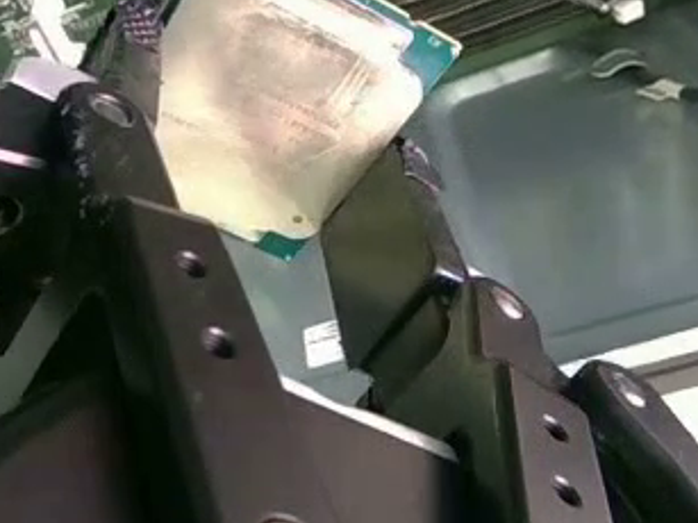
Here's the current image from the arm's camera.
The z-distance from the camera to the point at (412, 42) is 0.14 meters.
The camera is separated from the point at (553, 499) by 0.09 meters.
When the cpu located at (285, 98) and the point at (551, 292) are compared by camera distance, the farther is the point at (551, 292).
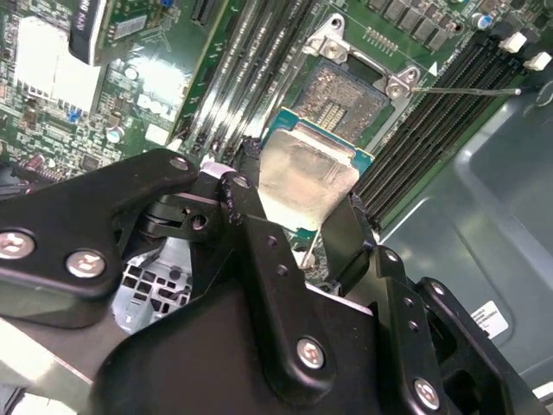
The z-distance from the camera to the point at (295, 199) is 0.15 meters.
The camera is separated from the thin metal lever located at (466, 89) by 0.21 meters.
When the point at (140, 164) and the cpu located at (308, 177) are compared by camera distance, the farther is the cpu located at (308, 177).
